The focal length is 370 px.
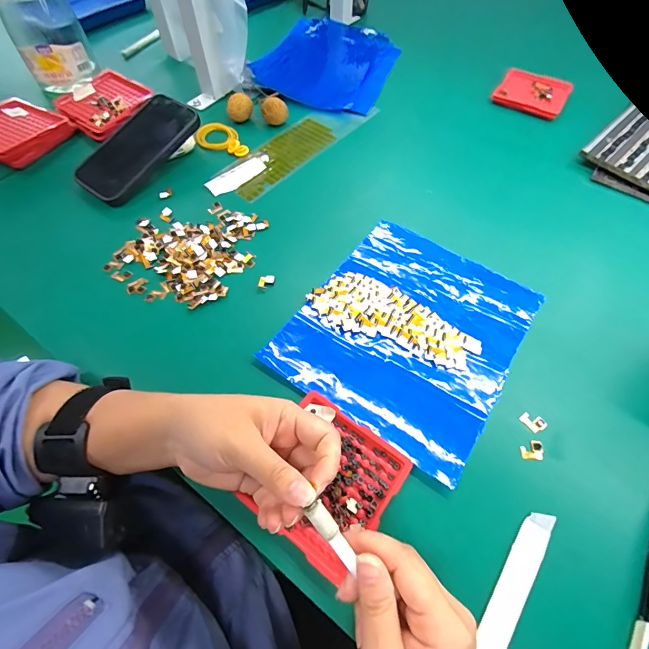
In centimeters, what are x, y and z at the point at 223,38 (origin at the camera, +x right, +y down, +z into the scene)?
(-14.2, -40.3, 51.9)

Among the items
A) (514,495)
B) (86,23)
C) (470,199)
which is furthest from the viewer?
(86,23)

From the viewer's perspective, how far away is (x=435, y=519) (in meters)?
0.272

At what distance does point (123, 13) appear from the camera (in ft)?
2.278

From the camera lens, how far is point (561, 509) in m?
0.276

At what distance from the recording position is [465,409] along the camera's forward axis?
1.040 feet

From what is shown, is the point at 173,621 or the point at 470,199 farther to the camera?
the point at 470,199

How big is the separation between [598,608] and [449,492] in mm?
112

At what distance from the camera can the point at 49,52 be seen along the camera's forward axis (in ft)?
1.633

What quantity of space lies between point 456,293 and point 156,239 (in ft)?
1.076

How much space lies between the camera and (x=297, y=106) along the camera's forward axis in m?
0.559

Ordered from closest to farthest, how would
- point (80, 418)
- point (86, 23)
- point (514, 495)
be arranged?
point (80, 418)
point (514, 495)
point (86, 23)

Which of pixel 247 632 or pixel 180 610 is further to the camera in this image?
pixel 247 632

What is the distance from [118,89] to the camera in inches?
20.62

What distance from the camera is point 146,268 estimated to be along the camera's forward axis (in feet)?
1.265

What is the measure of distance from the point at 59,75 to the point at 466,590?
2.504ft

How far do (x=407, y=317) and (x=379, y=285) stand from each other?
0.047m

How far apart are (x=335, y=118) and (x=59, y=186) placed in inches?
14.93

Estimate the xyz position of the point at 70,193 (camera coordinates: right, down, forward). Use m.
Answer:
(-0.303, -0.157, 0.439)

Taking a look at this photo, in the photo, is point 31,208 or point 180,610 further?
point 31,208

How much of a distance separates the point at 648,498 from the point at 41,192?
673mm

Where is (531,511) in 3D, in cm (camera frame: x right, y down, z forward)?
(15.5, 14.0, 27.6)

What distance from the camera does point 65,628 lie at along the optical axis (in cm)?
19.2
